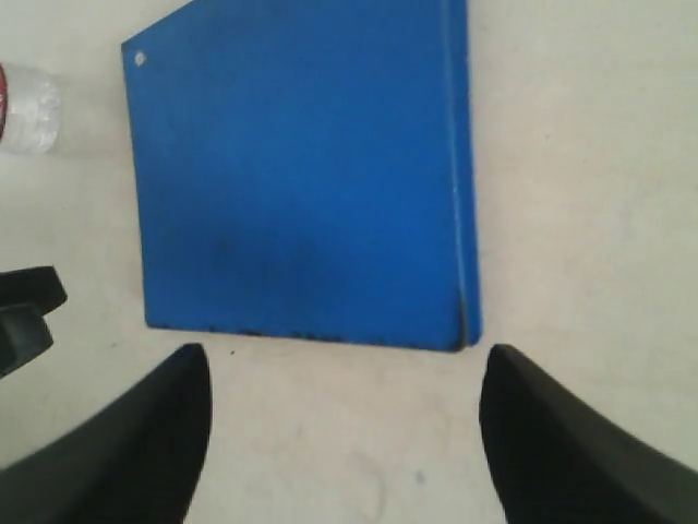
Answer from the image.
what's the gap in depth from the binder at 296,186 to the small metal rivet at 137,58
Behind the binder at 296,186, at a greater camera distance, sits the small metal rivet at 137,58, by 7.4 centimeters.
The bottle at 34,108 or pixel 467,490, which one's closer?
Weighing pixel 467,490 against the bottle at 34,108 for camera distance, the nearer is pixel 467,490.
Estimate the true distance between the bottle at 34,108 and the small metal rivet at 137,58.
The distance of the bottle at 34,108 from the small metal rivet at 137,58 is about 12.7 centimeters.
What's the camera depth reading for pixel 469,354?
In this image, the depth of pixel 469,354 is roughly 17.2 centimeters.
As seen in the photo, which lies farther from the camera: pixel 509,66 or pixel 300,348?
Measured from the camera, the farther of pixel 509,66 and pixel 300,348 is pixel 300,348.
